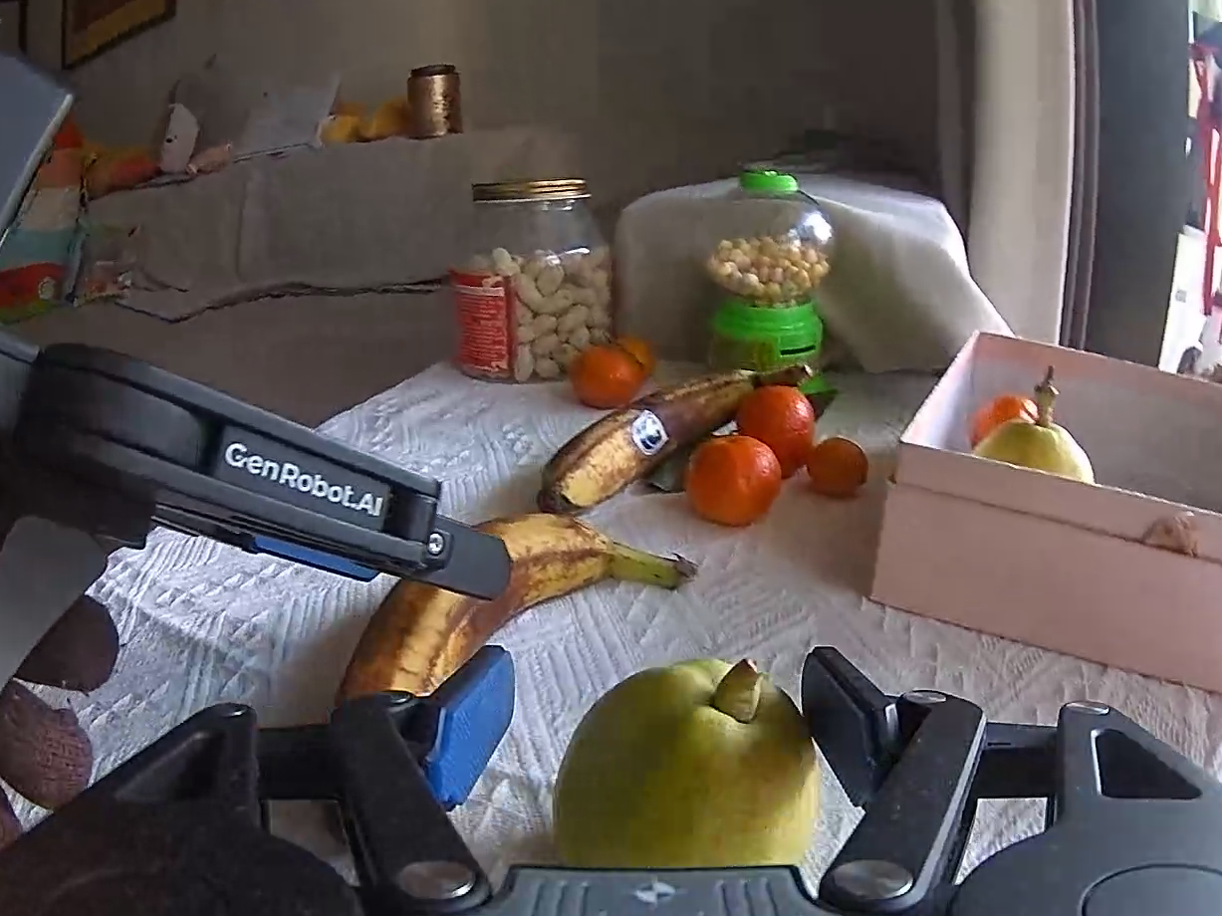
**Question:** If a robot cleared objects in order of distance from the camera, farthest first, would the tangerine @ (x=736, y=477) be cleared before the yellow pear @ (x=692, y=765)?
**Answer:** yes

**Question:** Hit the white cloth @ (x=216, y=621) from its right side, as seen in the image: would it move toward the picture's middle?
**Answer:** no

